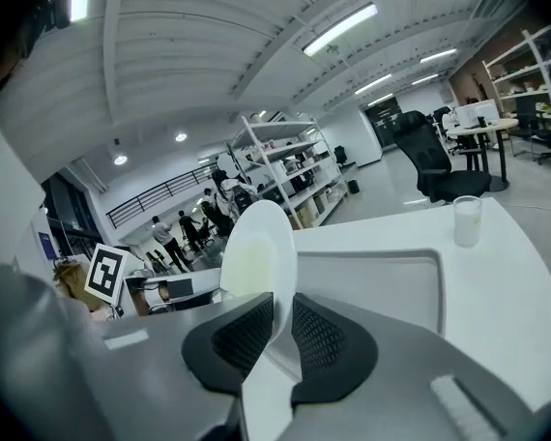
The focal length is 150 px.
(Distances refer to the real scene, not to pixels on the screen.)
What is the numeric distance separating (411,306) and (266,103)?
11.691 ft

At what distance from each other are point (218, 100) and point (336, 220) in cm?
280.5

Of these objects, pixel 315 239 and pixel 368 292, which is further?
pixel 315 239

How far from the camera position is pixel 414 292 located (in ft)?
0.459

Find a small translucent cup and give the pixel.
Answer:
[466,220]

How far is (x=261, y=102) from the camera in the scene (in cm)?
251.0

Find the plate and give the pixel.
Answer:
(273, 220)

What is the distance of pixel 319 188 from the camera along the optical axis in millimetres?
2347

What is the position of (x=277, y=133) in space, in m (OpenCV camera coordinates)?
(0.026, -1.538, 2.379)

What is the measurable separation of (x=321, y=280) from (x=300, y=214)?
1.653 meters

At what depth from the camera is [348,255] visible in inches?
11.34

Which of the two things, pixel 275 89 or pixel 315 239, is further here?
pixel 275 89

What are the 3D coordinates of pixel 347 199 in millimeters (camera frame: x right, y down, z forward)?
(1556, -461, 2921)

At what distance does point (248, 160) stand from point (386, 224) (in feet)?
6.853

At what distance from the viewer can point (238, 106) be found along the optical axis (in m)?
2.262

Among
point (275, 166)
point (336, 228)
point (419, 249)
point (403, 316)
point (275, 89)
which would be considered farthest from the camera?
point (275, 89)

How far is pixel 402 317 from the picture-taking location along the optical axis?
0.125 m

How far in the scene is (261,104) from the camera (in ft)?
8.306

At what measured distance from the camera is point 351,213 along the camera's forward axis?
7.514 feet
